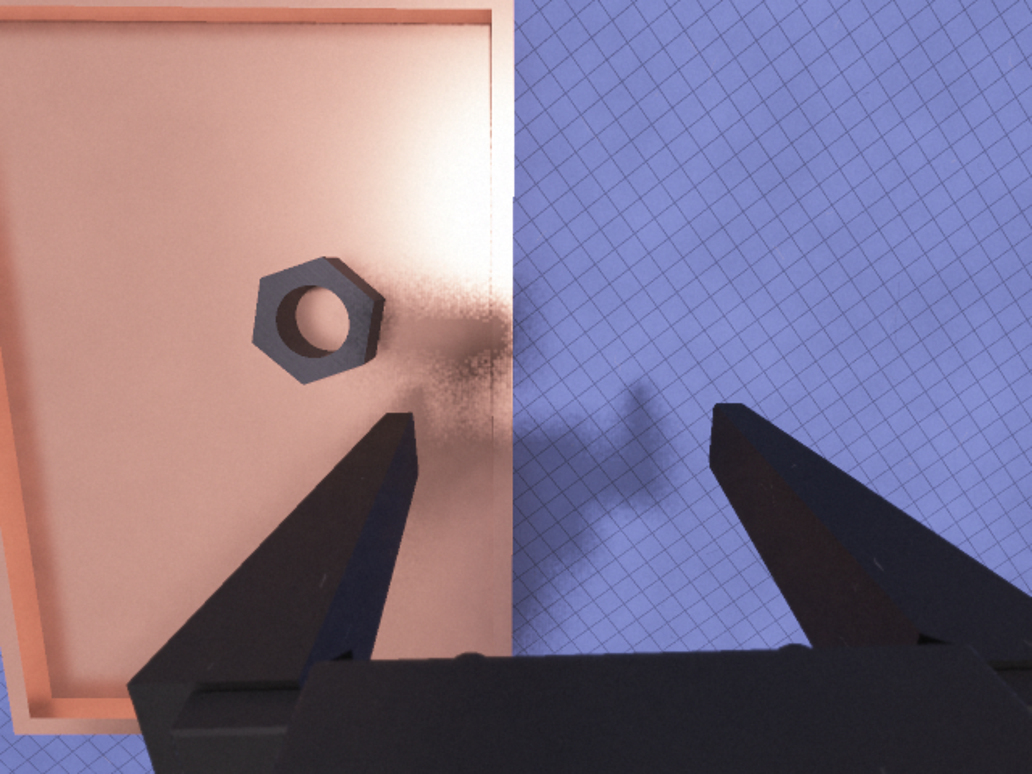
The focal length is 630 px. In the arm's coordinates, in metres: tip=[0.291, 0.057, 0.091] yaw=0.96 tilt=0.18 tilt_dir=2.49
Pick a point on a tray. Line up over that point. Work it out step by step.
Tray: at (158, 310)
Where the gripper would land: (545, 381)
Error right in the picture ≈ -0.142 m
Error up in the picture ≈ 0.031 m
Picture right, in the arm's axes = (cos(yaw), sin(yaw)) = (cos(0.96), sin(0.96)) = (0.574, 0.819)
Picture up, in the arm's axes = (-sin(yaw), cos(yaw)) = (-0.819, 0.574)
Move = error right × picture right + error up × picture up = -0.142 × (0.574, 0.819) + 0.031 × (-0.819, 0.574) = (-0.107, -0.099) m
New position = tip + move = (0.291, 0.057) + (-0.107, -0.099) = (0.184, -0.042) m
Length of the move = √((-0.107)² + (-0.099)²) = 0.146 m
Lined up before moving (within 0.02 m)? 0.146 ≥ 0.02, so no
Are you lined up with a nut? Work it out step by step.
Nut: at (287, 334)
Where the gripper would land: (545, 381)
Error right in the picture ≈ -0.091 m
Error up in the picture ≈ 0.022 m
Picture right, in the arm's axes = (cos(yaw), sin(yaw)) = (cos(0.96), sin(0.96)) = (0.574, 0.819)
Picture up, in the arm's axes = (-sin(yaw), cos(yaw)) = (-0.819, 0.574)
Move = error right × picture right + error up × picture up = -0.091 × (0.574, 0.819) + 0.022 × (-0.819, 0.574) = (-0.070, -0.062) m
New position = tip + move = (0.291, 0.057) + (-0.070, -0.062) = (0.221, -0.005) m
Length of the move = √((-0.070)² + (-0.062)²) = 0.094 m
Lined up (within 0.02 m)? 0.094 ≥ 0.02, so no
